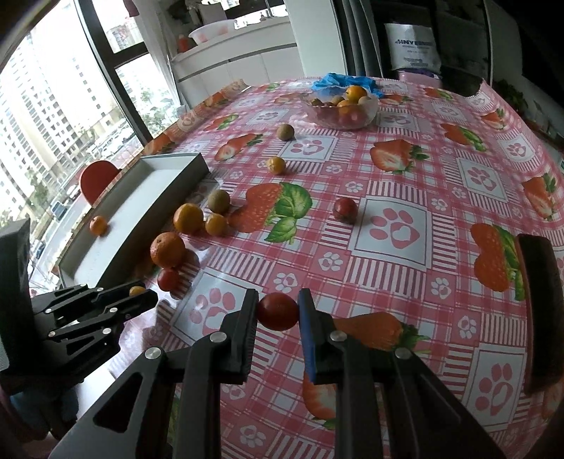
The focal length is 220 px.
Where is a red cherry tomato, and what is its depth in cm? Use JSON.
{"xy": [277, 309], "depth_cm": 11.3}
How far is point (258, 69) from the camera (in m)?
1.193
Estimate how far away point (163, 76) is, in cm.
130.3
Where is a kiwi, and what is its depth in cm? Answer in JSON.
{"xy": [218, 201], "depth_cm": 23.2}
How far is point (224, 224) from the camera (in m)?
0.221
